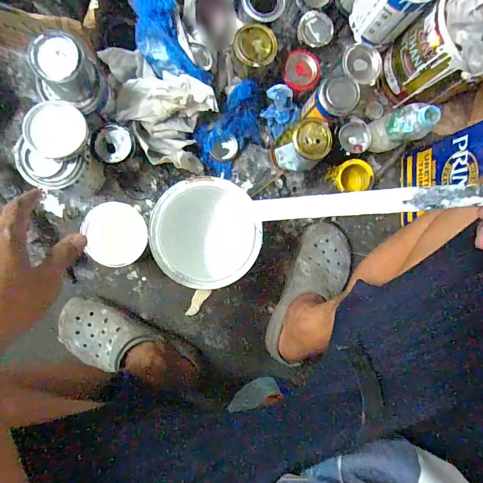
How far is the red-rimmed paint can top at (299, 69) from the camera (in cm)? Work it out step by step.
Edges: (299, 49), (299, 94)
True size: about 8.5 cm
Size in the image = 94 - 49 = 45 px
Focal length: about 360 px
Distance from the camera = focal length * true size / size in the image = 360 * 8.5 / 45 = 68.0 cm
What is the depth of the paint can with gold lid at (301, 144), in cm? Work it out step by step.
Edges: (280, 170), (328, 123)
True size: about 12.6 cm
Size in the image = sqrt((328 - 280)^2 + (170 - 123)^2) = 67 px
Distance from the camera = focal length * true size / size in the image = 360 * 12.6 / 67 = 67.7 cm
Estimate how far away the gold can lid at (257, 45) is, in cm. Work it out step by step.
Edges: (232, 46), (277, 46)
True size: about 7.8 cm
Size in the image = 277 - 232 = 45 px
Distance from the camera = focal length * true size / size in the image = 360 * 7.8 / 45 = 62.4 cm
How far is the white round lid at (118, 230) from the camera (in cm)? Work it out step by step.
Edges: (80, 232), (148, 232)
True size: about 11.2 cm
Size in the image = 148 - 80 = 68 px
Distance from the camera = focal length * true size / size in the image = 360 * 11.2 / 68 = 59.3 cm
